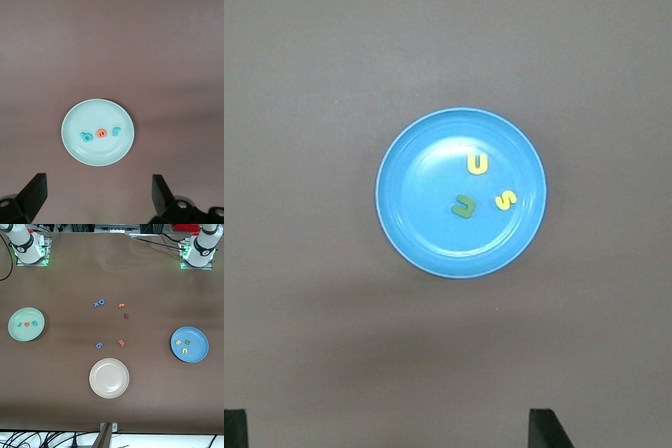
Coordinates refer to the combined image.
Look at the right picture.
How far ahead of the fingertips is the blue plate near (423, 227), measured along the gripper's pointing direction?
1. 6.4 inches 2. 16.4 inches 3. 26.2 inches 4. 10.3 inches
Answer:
2
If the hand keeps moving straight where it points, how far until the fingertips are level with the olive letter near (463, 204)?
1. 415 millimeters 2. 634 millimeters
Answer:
1
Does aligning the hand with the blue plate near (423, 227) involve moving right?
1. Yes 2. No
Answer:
1
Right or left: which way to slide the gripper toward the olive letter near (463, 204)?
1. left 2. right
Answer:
2
